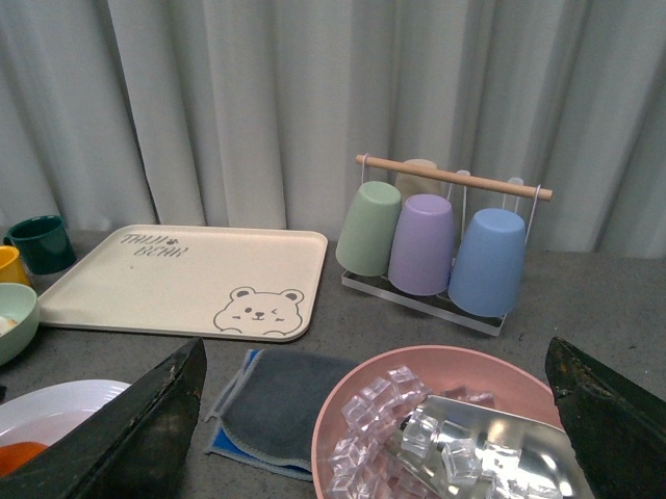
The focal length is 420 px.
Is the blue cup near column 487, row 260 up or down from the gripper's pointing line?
down
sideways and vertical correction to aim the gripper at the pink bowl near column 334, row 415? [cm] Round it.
left 1 centimeter, then down 20 centimeters
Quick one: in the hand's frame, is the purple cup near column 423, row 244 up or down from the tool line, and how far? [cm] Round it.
down 16 centimeters
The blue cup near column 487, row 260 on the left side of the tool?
nope
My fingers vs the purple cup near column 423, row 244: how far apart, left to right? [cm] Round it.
right 9 centimeters
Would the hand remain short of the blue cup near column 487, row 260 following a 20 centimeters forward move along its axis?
yep
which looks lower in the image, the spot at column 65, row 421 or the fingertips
the spot at column 65, row 421
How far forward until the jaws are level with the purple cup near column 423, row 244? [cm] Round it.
34 centimeters
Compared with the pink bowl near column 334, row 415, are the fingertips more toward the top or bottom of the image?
top
